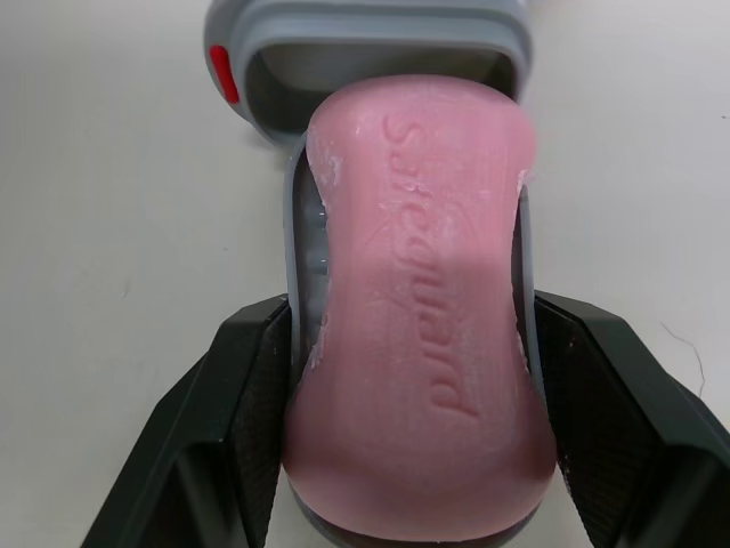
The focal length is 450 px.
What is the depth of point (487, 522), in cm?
6.8
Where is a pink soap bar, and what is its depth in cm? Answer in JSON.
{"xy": [419, 434], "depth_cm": 6.8}
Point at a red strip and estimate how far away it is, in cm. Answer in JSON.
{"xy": [219, 56], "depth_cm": 8.9}
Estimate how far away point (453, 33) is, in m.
0.080
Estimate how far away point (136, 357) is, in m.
0.119
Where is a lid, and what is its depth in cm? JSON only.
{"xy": [431, 37], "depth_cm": 8.0}
